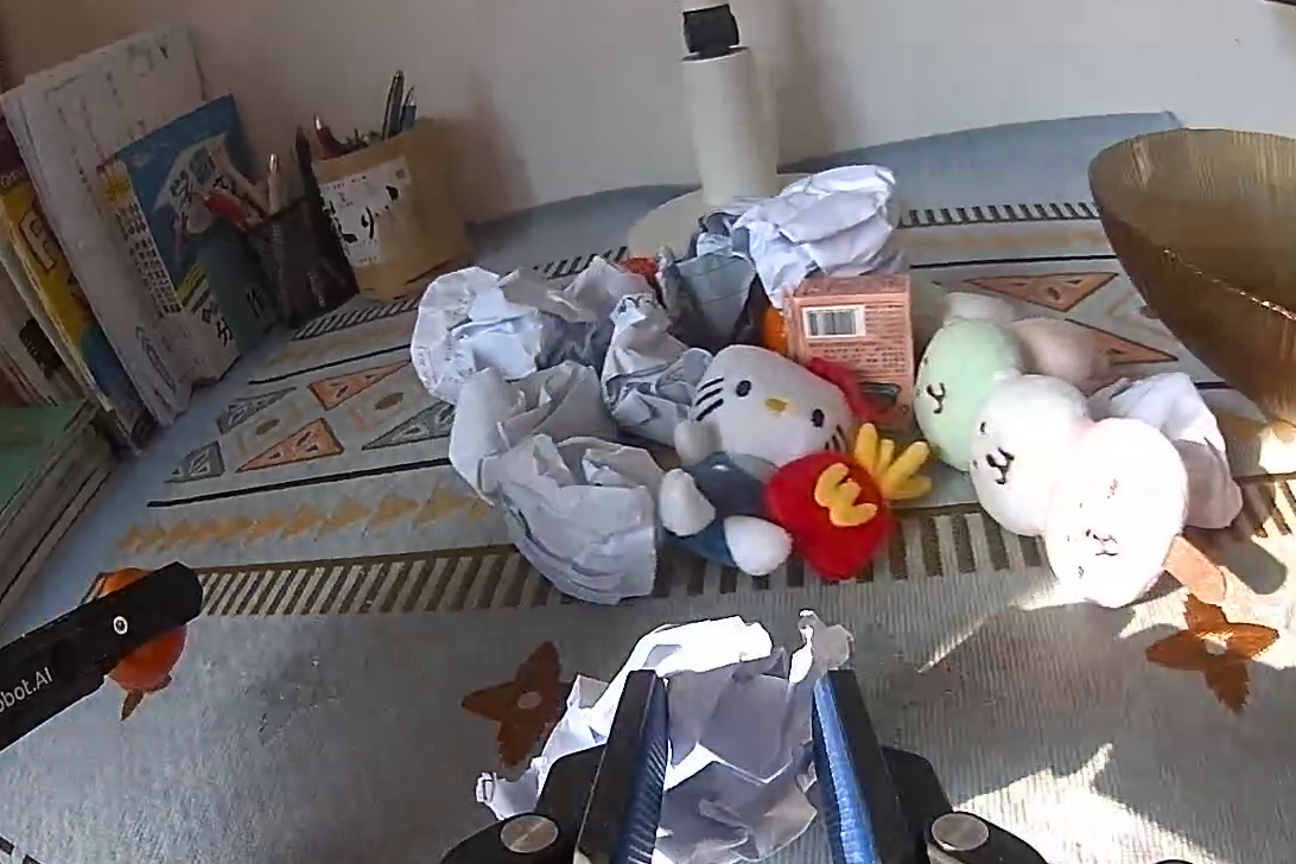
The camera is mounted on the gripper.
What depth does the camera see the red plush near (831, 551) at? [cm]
Approx. 20.7 cm
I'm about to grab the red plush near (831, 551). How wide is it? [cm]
Approx. 3.7 cm
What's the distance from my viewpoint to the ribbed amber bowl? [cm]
Approx. 28.3 cm
